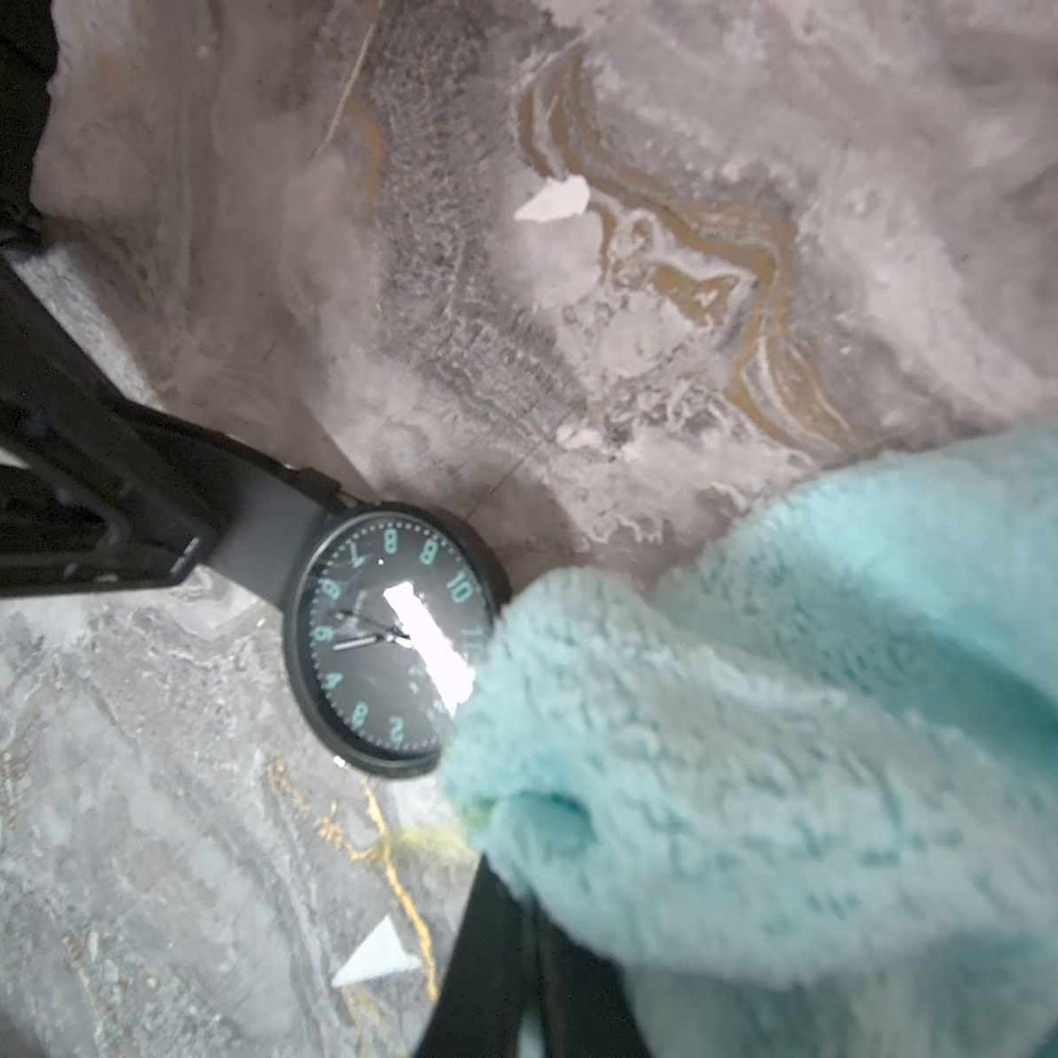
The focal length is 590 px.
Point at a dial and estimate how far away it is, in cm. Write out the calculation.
Position in the image: (392, 600)
Edge pixels: (344, 757), (425, 517)
Apparent size = sqrt((425 - 344)^2 + (757 - 517)^2) = 253 px
Real size ≈ 3.9 cm
Depth = focal length * real size / apparent size = 590 * 3.9 / 253 = 9.1 cm
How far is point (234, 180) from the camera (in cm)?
12.4
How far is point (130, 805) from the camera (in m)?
0.130
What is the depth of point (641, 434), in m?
0.097
